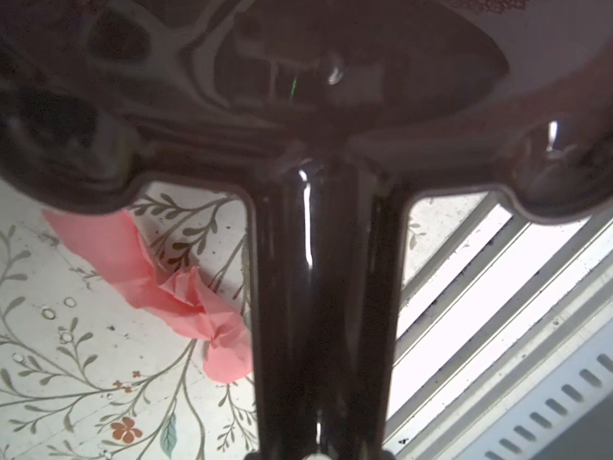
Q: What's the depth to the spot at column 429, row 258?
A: Depth: 164 mm.
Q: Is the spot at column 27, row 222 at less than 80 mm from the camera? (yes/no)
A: No
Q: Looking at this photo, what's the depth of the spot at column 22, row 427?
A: Somewhere near 186 mm.
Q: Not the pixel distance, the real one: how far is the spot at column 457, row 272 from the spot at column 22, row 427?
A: About 229 mm, straight-line.
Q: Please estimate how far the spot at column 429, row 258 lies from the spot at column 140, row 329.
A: It's about 136 mm.
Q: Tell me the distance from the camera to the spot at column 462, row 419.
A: Roughly 192 mm from the viewpoint.
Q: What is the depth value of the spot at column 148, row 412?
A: Close to 185 mm.
